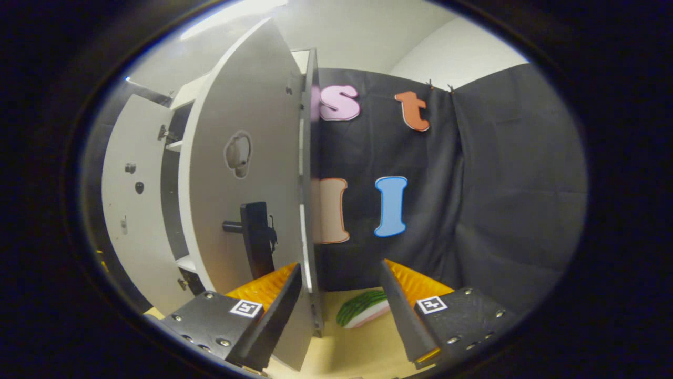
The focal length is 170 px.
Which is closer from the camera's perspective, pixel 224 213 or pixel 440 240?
pixel 224 213

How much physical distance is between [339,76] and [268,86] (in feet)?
2.447

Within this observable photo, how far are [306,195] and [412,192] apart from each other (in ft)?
2.008

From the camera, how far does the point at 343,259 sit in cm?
74.9

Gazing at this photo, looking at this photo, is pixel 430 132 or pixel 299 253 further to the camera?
pixel 430 132

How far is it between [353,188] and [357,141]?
0.793 ft

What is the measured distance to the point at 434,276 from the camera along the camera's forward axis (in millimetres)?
817

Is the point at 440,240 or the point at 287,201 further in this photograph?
the point at 440,240

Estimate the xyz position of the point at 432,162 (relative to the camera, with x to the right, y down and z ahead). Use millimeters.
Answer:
(501, -186, 774)

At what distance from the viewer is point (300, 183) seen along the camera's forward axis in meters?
0.331

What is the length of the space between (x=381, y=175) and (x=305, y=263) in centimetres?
55.7

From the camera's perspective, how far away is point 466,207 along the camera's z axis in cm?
74.4

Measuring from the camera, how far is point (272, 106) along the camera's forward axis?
200mm

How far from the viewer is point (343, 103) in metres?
0.689

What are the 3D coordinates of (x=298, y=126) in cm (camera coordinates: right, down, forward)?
(-8.0, -15.7, 31.8)

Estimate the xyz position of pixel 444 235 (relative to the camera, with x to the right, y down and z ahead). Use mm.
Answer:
(618, 274, 803)

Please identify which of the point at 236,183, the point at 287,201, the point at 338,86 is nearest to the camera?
the point at 236,183

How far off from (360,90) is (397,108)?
21.9cm

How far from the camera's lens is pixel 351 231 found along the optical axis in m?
0.746

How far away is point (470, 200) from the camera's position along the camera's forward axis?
0.725 m

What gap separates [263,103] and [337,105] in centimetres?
61.6

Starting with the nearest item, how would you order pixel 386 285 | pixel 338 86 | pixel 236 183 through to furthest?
pixel 386 285 < pixel 236 183 < pixel 338 86

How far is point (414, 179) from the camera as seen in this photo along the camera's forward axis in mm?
764
